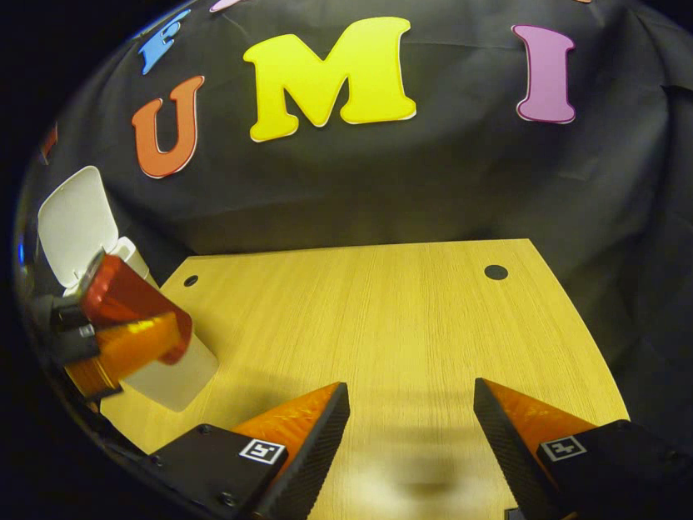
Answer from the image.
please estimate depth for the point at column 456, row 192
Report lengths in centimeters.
About 55.3 centimetres.
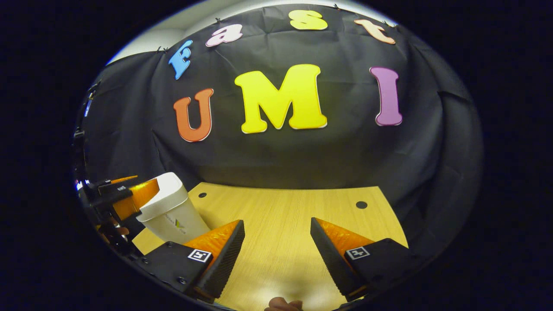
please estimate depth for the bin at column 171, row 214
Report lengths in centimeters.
About 25.2 centimetres.
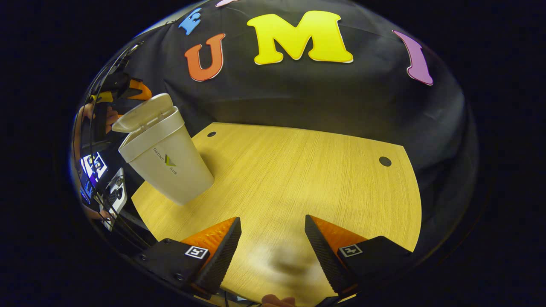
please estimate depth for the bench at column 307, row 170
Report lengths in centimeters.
About 42.0 centimetres.
